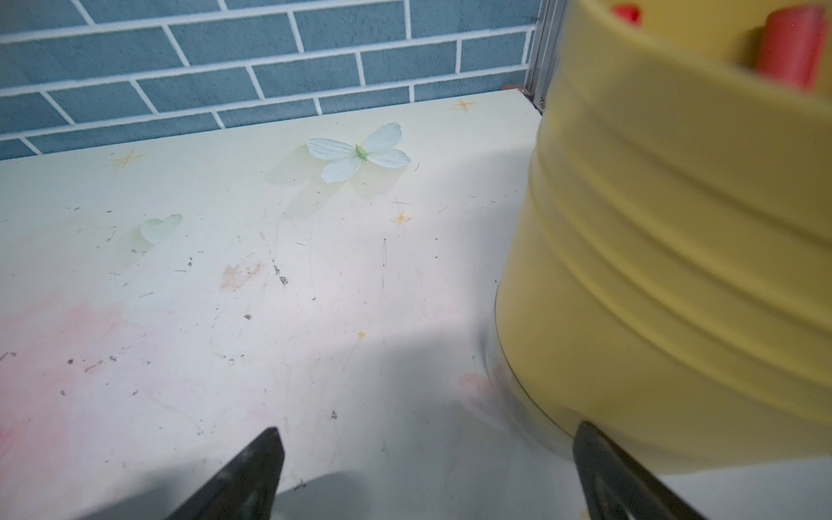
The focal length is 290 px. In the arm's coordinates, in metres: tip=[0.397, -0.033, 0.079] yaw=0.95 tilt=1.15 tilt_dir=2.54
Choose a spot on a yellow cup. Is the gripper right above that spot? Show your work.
Yellow cup: at (674, 226)
Going straight down, the gripper lands at: (430, 463)
Offset right in the picture ≈ 0.043 m
Offset up in the picture ≈ 0.017 m
Picture right, in the arm's axes = (cos(yaw), sin(yaw)) = (cos(0.95), sin(0.95)) = (0.582, 0.813)
Picture up, in the arm's axes = (-sin(yaw), cos(yaw)) = (-0.813, 0.582)
Move = offset right × picture right + offset up × picture up = 0.043 × (0.582, 0.813) + 0.017 × (-0.813, 0.582) = (0.011, 0.045) m
Target = tip + move = (0.397, -0.033) + (0.011, 0.045) = (0.408, 0.012) m
Distance to move = √(0.011² + 0.045²) = 0.046 m
Lined up (within 0.02 m)? 0.046 ≥ 0.02, so no
